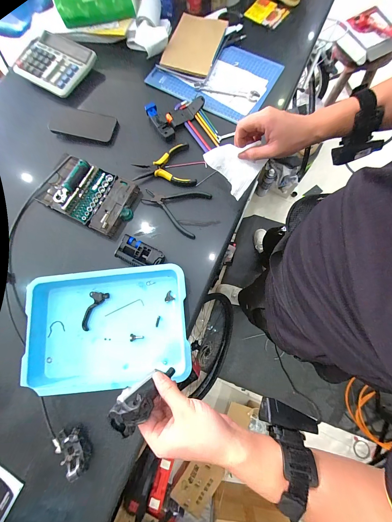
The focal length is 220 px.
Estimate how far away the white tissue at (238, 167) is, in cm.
43.4
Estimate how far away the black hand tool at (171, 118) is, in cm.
54.0
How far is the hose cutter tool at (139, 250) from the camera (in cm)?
47.1
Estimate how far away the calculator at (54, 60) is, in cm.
57.6
